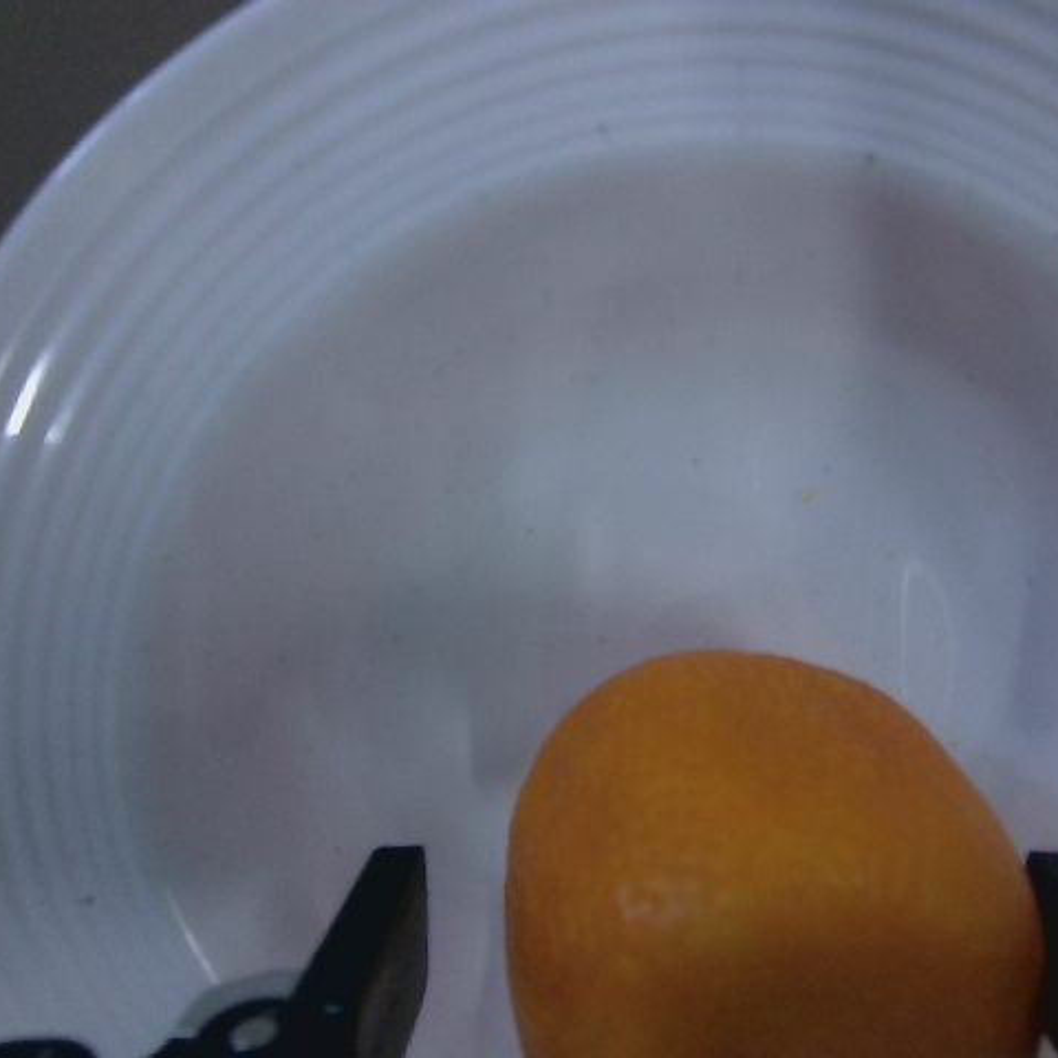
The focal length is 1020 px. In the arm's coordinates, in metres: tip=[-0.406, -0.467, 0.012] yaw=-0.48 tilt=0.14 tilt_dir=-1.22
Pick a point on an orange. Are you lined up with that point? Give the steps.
Orange: at (761, 869)
Going straight down, the gripper lands at: (711, 899)
Error right in the picture ≈ -0.003 m
Error up in the picture ≈ 0.034 m
Picture right, in the arm's axes = (cos(yaw), sin(yaw)) = (cos(-0.48), sin(-0.48)) = (0.887, -0.462)
Picture up, in the arm's axes = (-sin(yaw), cos(yaw)) = (0.462, 0.887)
Move = error right × picture right + error up × picture up = -0.003 × (0.887, -0.462) + 0.034 × (0.462, 0.887) = (0.013, 0.032) m
Target = tip + move = (-0.406, -0.467) + (0.013, 0.032) = (-0.393, -0.435) m
Length of the move = √(0.013² + 0.032²) = 0.035 m
Lined up (within 0.02 m)? 0.035 ≥ 0.02, so no
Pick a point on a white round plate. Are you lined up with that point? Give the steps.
White round plate: at (446, 362)
Going straight down, the gripper lands at: (711, 899)
Error right in the picture ≈ -0.036 m
Error up in the picture ≈ 0.084 m
Picture right, in the arm's axes = (cos(yaw), sin(yaw)) = (cos(-0.48), sin(-0.48)) = (0.887, -0.462)
Picture up, in the arm's axes = (-sin(yaw), cos(yaw)) = (0.462, 0.887)
Move = error right × picture right + error up × picture up = -0.036 × (0.887, -0.462) + 0.084 × (0.462, 0.887) = (0.007, 0.091) m
Target = tip + move = (-0.406, -0.467) + (0.007, 0.091) = (-0.399, -0.376) m
Length of the move = √(0.007² + 0.091²) = 0.091 m
Lined up (within 0.02 m)? 0.091 ≥ 0.02, so no
